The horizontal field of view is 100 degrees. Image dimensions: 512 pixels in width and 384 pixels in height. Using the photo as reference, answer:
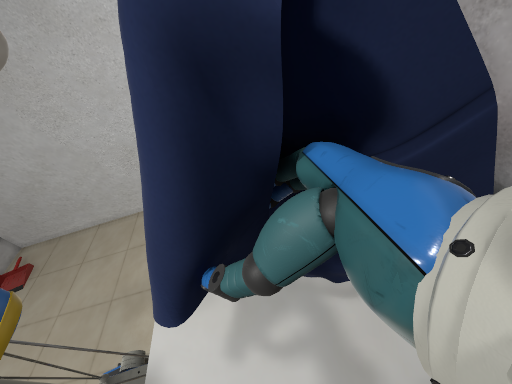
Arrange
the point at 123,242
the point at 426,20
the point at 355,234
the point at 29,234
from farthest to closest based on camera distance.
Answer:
the point at 29,234 > the point at 123,242 > the point at 426,20 > the point at 355,234

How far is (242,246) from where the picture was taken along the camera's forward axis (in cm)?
16.8

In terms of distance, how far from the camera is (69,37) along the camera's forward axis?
1.134 metres

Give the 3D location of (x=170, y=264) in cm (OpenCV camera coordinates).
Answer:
(-5.1, 4.3, 12.8)

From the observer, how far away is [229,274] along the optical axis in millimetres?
116

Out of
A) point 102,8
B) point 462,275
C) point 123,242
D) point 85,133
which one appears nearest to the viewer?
point 462,275

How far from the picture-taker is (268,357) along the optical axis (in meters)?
0.368

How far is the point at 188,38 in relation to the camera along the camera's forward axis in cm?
7.2

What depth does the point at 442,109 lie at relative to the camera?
0.395ft

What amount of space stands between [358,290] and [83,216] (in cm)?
246.9

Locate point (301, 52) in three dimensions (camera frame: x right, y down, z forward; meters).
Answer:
(0.024, -0.075, 0.116)

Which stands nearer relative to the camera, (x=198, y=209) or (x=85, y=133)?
(x=198, y=209)

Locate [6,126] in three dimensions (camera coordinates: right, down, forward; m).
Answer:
(-1.574, -0.413, 1.362)

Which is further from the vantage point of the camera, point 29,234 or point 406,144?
point 29,234

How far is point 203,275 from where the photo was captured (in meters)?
0.146

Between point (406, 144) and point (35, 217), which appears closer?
point (406, 144)

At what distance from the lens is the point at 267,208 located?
152 millimetres

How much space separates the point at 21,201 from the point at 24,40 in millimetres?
1269

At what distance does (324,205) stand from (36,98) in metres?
1.887

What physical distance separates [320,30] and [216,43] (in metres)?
0.060

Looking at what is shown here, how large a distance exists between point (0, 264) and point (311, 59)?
9.715 feet

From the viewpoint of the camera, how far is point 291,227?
3.38 inches

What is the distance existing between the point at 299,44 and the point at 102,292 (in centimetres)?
192.7
